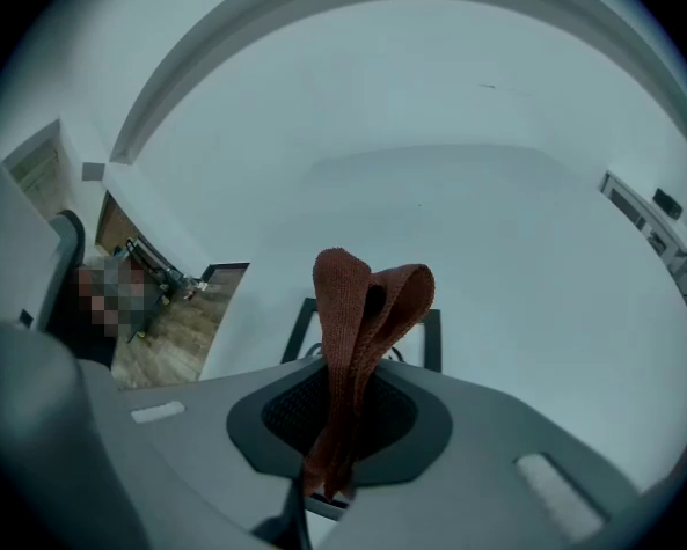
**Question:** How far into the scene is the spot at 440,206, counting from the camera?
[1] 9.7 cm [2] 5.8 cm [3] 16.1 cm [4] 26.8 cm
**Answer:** 4

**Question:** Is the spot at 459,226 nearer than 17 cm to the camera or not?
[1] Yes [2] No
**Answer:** 2

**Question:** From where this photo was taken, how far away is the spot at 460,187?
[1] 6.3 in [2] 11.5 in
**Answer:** 2

